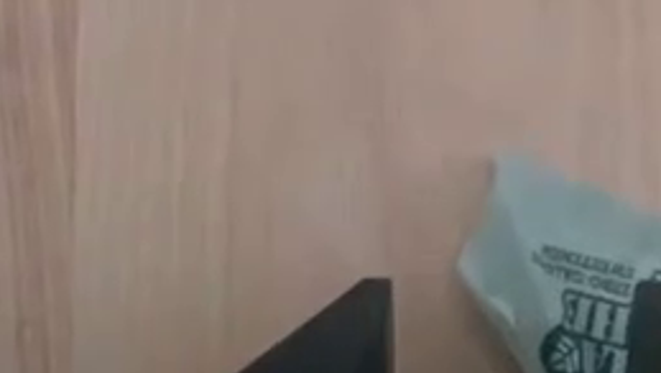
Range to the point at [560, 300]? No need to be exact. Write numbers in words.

twelve centimetres

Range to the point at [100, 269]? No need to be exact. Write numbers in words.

thirteen centimetres

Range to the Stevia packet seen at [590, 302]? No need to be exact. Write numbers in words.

twelve centimetres

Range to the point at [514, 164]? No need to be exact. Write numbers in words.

twelve centimetres

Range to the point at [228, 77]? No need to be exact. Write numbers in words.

thirteen centimetres

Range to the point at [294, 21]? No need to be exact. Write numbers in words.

thirteen centimetres

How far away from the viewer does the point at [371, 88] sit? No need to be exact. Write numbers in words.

thirteen centimetres

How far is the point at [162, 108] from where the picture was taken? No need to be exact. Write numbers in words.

thirteen centimetres

